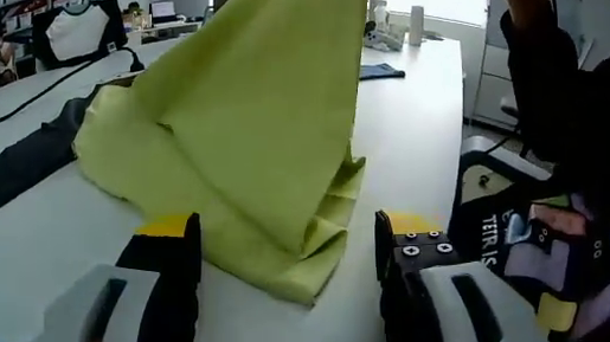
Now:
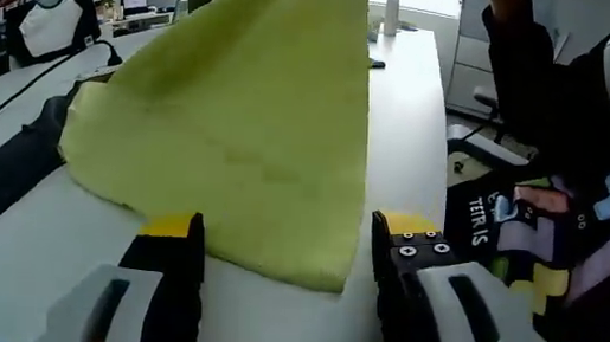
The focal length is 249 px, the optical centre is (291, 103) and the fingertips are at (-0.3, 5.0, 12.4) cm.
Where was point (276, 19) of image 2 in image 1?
[278, 27]
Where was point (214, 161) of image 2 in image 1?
[215, 164]
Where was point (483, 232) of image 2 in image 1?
[493, 253]
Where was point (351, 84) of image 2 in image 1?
[341, 91]
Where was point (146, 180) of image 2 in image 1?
[151, 181]
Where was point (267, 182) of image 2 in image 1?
[261, 189]
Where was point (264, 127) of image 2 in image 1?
[263, 134]
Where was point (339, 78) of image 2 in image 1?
[330, 86]
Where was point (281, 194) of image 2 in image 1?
[273, 201]
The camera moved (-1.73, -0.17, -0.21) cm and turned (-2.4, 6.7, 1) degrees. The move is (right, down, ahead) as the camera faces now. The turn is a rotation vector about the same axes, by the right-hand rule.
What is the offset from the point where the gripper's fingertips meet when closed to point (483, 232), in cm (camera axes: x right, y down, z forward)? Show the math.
Same point in image 1: (493, 253)
Lens distortion: too large to triangulate
Depth ≈ 13.5 cm
Right of the camera ≈ 15.6 cm
Down from the camera ≈ 10.5 cm
Offset = (right, down, depth) - fingertips = (15.6, 10.5, 13.5) - (-0.3, 5.0, 12.4) = (15.9, 5.5, 1.1) cm
If I closed now, would that point be between the fingertips? no
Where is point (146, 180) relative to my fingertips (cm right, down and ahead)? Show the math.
Same point in image 1: (151, 181)
Lens distortion: significant, but it mostly cancels in the depth
With the camera's turn undone = (151, 181) rotated by (2.4, -6.7, -1) degrees = (113, 178)
Shift in x = 113 - 146 = -33 px
Pixels from centre = 113 - 291 = -178 px
Depth = (focal length × move right - pixels from centre × move ahead) / shift = (249 × (-1.73) - (-178) × (-0.21)) / (-33) = (-430.77 - 37.38) / (-33) = -468.15 / (-33) = 14.2 cm
Right of the camera ≈ -9.8 cm
Down from the camera ≈ 5.2 cm
Offset = (right, down, depth) - fingertips = (-9.8, 5.2, 14.2) - (-0.3, 5.0, 12.4) = (-9.5, 0.2, 1.8) cm
If I closed now, would that point be between the fingertips? no
